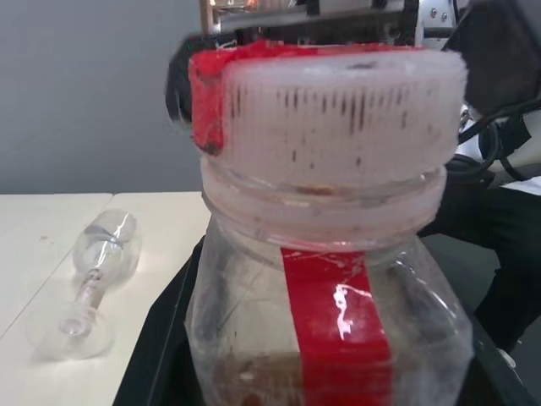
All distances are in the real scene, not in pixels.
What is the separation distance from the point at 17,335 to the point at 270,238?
382 mm

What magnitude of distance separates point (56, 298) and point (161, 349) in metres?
0.383

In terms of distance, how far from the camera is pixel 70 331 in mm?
321

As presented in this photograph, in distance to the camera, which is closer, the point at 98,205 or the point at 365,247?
the point at 365,247

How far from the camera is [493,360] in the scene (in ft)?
0.206

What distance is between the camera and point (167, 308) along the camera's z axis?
0.068 meters

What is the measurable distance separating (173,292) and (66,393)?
0.290 meters

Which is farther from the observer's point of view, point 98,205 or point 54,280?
point 98,205

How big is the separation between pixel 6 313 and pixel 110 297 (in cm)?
10.7

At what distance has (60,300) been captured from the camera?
359 millimetres

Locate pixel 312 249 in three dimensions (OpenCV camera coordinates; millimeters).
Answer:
(7, 8, 61)

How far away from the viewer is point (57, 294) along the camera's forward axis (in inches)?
14.51

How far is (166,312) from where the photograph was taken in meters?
0.067

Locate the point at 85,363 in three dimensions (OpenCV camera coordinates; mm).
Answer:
(-167, 143, 295)

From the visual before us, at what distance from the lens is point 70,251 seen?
43.8cm

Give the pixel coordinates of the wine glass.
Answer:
(97, 270)

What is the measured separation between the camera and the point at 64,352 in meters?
0.304
